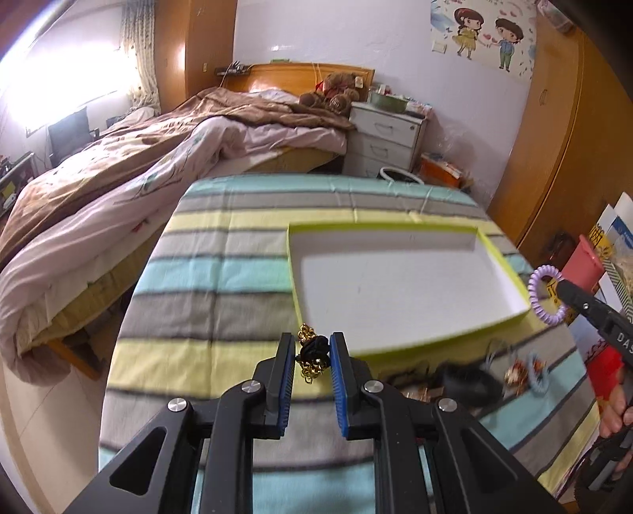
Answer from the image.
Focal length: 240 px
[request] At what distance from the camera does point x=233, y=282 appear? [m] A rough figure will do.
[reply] about 0.23 m
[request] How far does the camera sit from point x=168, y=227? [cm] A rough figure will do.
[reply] about 28 cm
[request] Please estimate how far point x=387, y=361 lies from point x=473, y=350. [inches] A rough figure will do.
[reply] about 4 in
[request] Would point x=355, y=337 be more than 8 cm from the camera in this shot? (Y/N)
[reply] Y
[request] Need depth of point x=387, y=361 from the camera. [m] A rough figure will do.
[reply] about 0.18 m
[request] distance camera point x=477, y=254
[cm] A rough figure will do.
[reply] about 30 cm
